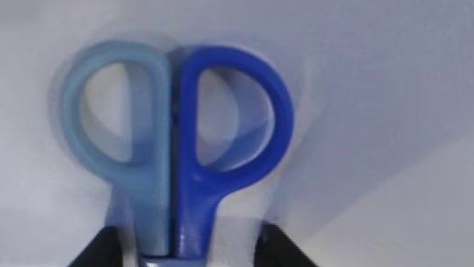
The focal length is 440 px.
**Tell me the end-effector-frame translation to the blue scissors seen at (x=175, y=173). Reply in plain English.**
0.003 meters to the left, 0.024 meters up and 0.007 meters back to reach the blue scissors seen at (x=175, y=173).

